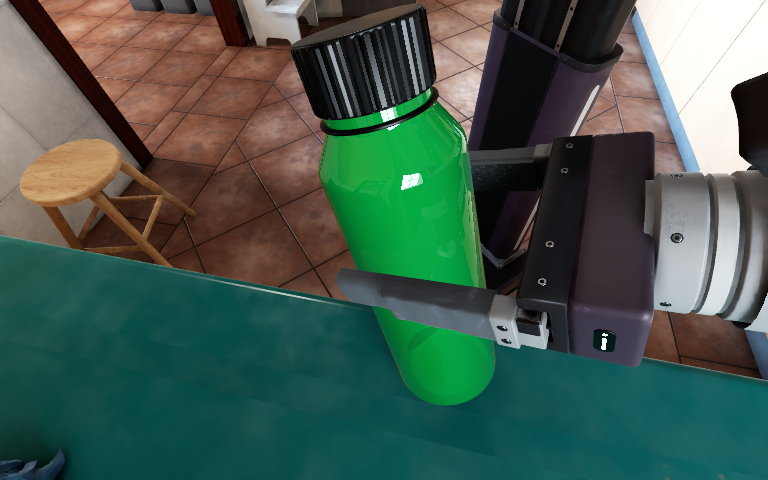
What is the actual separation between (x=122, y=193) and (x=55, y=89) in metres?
0.49

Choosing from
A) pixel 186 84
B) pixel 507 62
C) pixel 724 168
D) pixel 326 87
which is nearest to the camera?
pixel 326 87

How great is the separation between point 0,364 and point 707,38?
2.43 m

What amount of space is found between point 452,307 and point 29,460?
15.58 inches

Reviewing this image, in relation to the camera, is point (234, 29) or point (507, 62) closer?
point (507, 62)

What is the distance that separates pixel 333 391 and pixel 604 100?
230.8 cm

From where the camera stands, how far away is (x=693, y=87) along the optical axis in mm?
1636

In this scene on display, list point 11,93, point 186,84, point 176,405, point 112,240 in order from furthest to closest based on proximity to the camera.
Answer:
point 186,84, point 112,240, point 11,93, point 176,405

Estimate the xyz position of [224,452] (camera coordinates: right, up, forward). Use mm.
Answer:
(-137, -182, 306)

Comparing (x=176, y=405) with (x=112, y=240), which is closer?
(x=176, y=405)

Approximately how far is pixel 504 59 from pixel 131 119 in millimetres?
2139

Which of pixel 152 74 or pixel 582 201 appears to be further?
pixel 152 74

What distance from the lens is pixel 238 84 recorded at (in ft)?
7.21

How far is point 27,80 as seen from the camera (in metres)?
1.26

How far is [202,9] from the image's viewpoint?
8.874 ft

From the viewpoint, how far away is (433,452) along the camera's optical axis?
30.2cm

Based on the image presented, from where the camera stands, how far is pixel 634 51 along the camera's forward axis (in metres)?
2.29

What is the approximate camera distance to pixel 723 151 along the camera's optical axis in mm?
1341

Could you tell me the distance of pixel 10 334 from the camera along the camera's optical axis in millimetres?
372

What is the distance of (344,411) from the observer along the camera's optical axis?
0.32 m

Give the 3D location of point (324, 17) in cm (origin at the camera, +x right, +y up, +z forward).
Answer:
(-44.5, 166.6, 267.1)

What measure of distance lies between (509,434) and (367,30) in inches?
12.67

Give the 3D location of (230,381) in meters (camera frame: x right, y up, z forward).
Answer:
(-0.146, -0.134, 0.339)
